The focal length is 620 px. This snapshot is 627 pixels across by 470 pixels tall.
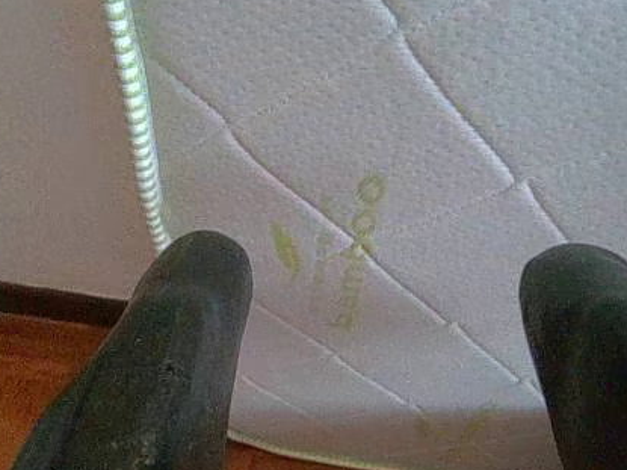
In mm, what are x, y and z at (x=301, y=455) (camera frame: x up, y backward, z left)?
(-249, -684, 13)

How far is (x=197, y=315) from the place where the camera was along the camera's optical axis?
0.247 ft

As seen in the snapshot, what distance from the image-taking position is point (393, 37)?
0.741 feet

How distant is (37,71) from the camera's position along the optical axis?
0.420m

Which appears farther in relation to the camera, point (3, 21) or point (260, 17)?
point (3, 21)

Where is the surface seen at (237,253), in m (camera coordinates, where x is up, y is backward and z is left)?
(-0.003, -0.102, 0.012)

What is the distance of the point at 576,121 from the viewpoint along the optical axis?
24.4cm

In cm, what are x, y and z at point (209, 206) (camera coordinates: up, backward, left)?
(1.5, -32.6, 5.5)

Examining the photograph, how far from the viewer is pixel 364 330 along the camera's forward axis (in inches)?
16.32

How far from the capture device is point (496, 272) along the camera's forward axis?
338 millimetres

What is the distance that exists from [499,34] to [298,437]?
513mm

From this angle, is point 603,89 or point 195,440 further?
point 603,89

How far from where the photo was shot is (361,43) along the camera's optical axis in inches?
9.05

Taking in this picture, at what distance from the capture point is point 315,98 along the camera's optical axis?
0.256 meters

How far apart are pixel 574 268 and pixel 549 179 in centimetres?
20.0

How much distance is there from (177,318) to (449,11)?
0.584 feet

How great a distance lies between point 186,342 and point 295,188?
0.777 ft

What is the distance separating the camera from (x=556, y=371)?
0.288 feet

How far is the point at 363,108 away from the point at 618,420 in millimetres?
201

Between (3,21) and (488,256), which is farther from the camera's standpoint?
(3,21)

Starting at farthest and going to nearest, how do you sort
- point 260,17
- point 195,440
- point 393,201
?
point 393,201 > point 260,17 > point 195,440

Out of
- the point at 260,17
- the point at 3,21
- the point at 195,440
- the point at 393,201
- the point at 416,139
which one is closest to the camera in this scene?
the point at 195,440

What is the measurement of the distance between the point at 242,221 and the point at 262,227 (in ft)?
0.036
